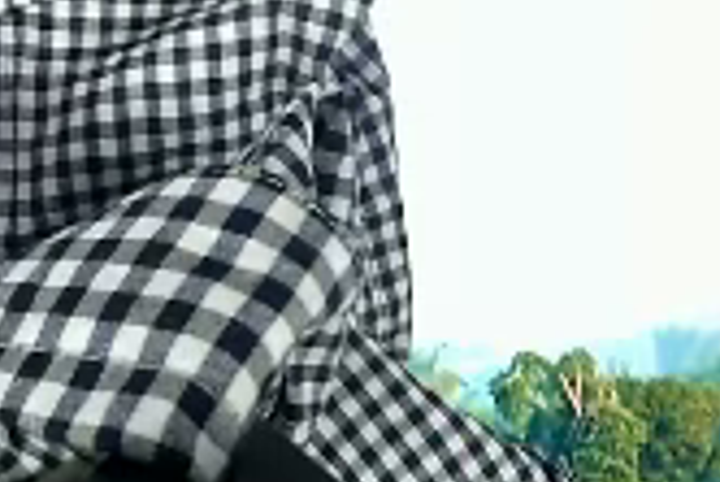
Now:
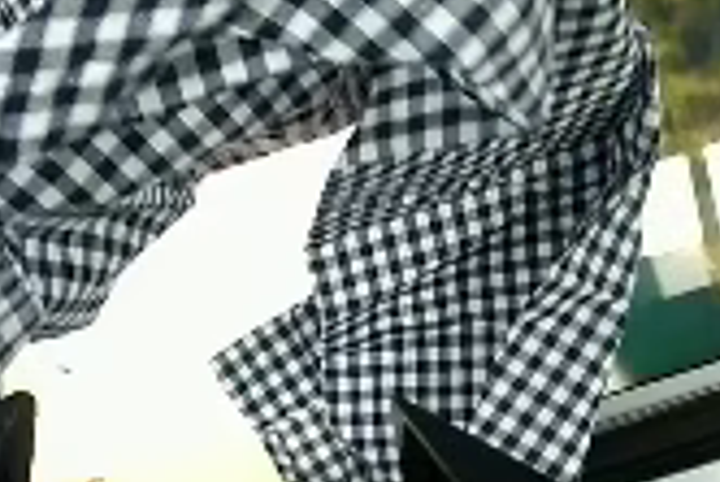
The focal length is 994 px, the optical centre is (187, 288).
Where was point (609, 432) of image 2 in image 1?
out of view
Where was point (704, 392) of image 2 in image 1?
out of view
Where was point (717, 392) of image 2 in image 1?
out of view
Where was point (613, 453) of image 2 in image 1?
out of view
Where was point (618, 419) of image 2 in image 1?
out of view
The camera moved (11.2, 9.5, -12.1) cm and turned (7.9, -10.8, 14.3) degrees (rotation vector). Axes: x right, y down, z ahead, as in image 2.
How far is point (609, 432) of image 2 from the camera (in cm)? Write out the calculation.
Same point in image 1: out of view, so can't triangulate
Depth by eye ≈ 47.4 cm
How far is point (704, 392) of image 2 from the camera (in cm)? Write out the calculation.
Same point in image 1: out of view, so can't triangulate
Depth by eye ≈ 47.5 cm
